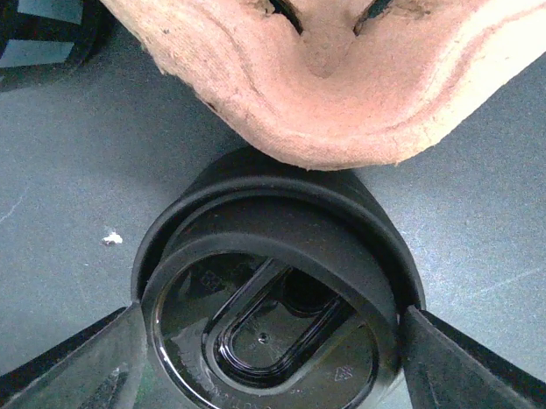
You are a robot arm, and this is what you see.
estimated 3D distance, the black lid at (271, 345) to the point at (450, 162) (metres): 0.102
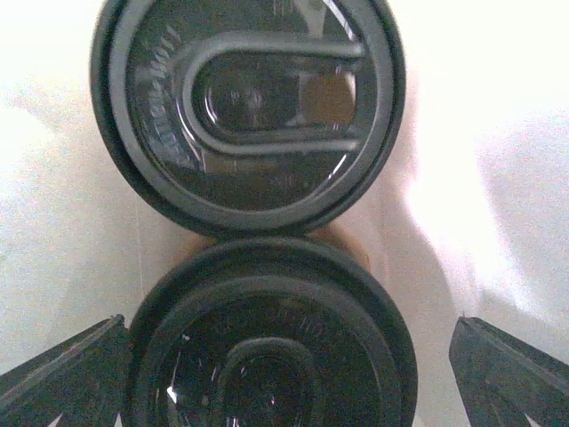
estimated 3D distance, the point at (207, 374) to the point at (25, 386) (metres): 0.050
